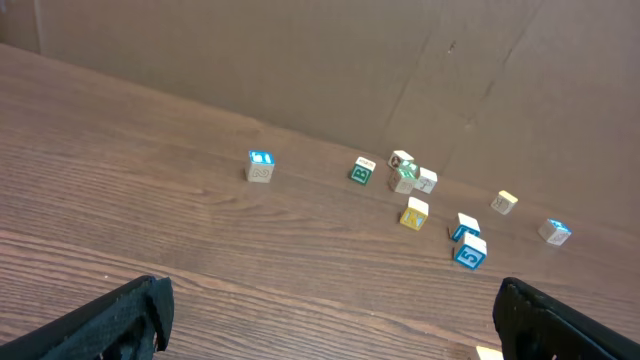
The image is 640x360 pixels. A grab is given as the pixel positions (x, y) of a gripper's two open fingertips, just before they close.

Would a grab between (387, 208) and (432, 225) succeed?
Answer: Yes

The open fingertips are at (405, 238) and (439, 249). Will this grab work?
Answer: No

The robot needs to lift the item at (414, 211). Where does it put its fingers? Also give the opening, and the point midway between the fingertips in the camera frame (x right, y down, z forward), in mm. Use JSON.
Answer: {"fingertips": [[394, 210], [426, 224]], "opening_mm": 51, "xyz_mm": [127, 52, 465]}

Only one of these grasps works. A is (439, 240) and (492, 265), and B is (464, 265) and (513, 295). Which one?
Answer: A

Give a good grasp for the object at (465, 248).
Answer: [[447, 245], [484, 263]]

